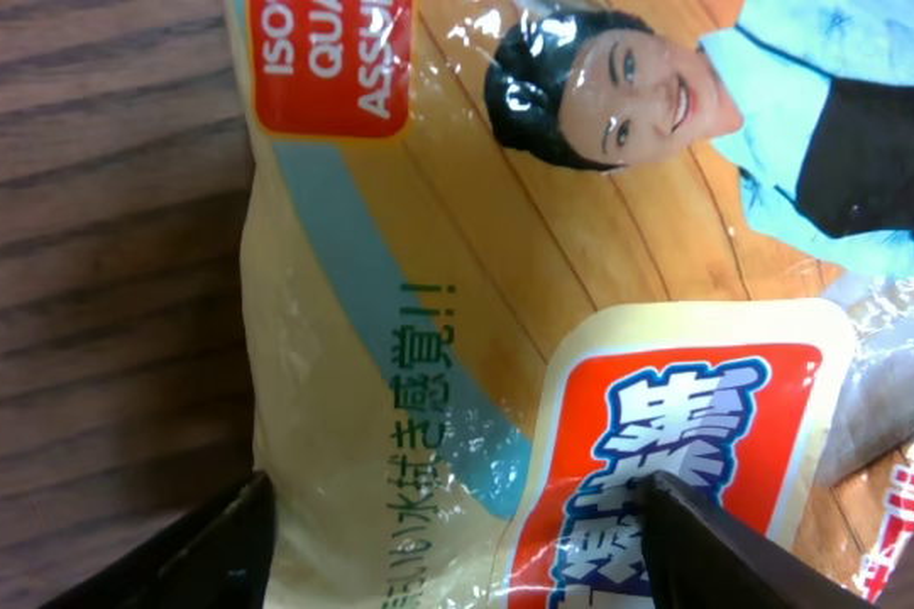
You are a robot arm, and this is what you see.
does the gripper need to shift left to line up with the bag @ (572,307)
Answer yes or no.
no
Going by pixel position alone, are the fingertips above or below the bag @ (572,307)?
below
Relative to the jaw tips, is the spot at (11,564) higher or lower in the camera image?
lower
